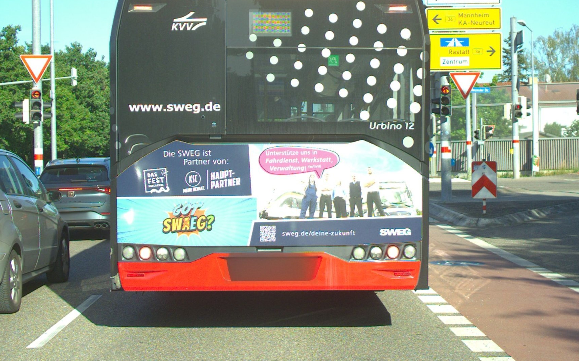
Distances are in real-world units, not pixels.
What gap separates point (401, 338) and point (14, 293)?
370 centimetres

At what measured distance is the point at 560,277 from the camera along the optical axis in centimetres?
1403

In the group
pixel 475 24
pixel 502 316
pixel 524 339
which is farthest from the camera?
pixel 475 24

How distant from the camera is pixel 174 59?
9048 millimetres

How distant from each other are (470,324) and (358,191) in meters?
1.99

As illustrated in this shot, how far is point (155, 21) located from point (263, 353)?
268 centimetres

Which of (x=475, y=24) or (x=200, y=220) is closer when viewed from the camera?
(x=200, y=220)

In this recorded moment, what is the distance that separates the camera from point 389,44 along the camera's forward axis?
909 cm

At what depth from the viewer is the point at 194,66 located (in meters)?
9.02

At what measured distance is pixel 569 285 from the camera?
1320 cm

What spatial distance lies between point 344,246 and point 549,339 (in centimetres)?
186

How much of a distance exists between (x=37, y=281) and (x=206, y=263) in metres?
3.44

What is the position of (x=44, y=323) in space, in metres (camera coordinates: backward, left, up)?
(-10.33, 2.17, -1.26)

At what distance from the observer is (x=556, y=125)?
65.3m

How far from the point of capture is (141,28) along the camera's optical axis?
9090 millimetres

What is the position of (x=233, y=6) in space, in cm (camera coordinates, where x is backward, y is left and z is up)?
(-889, 43, 133)

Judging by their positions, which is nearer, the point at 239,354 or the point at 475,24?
the point at 239,354

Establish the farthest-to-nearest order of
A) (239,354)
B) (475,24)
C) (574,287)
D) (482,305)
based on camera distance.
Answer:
(475,24)
(574,287)
(482,305)
(239,354)

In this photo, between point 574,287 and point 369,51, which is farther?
point 574,287

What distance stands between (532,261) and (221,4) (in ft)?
27.5

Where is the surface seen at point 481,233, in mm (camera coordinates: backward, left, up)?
(-20555, -3409, -944)

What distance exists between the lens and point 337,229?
29.8ft

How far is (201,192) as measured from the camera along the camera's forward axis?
9.03 metres
